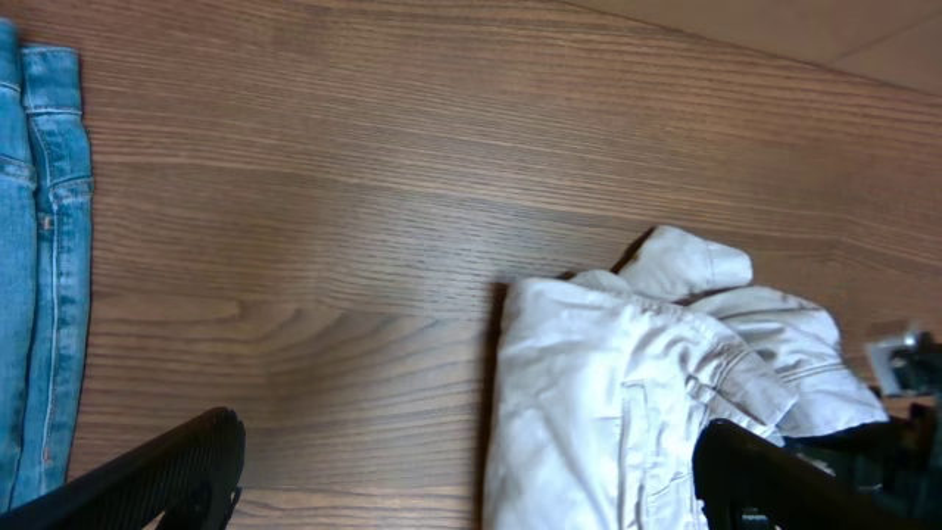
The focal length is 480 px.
[request] Please estimate the fingertips' distance from the waistband at pixel [50, 61]. Roughly is fine.
[reply] About 35 cm
